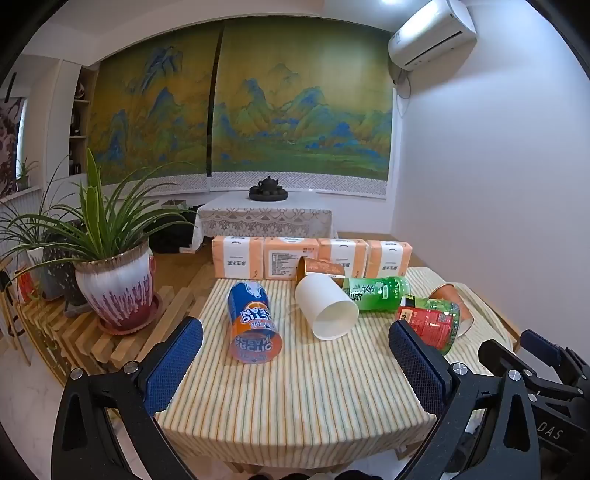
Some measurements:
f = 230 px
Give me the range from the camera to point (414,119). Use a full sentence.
Point (414,119) sits 1389 mm from the camera.

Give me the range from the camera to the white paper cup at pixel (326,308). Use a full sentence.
The white paper cup at pixel (326,308) sits 315 mm from the camera.

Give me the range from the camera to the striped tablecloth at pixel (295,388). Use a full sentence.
The striped tablecloth at pixel (295,388) sits 245 mm from the camera.

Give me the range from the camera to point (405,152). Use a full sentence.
Point (405,152) sits 1602 mm from the camera.

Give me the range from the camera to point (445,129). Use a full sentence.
Point (445,129) sits 1058 mm from the camera.

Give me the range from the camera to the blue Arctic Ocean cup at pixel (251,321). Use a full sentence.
The blue Arctic Ocean cup at pixel (251,321) sits 267 mm from the camera.

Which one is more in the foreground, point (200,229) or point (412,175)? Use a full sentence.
Of point (200,229) and point (412,175), the lower depth value goes to point (200,229).

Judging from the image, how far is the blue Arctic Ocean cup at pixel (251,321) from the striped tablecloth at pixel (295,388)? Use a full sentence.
distance from the blue Arctic Ocean cup at pixel (251,321) to the striped tablecloth at pixel (295,388) is roughly 101 mm

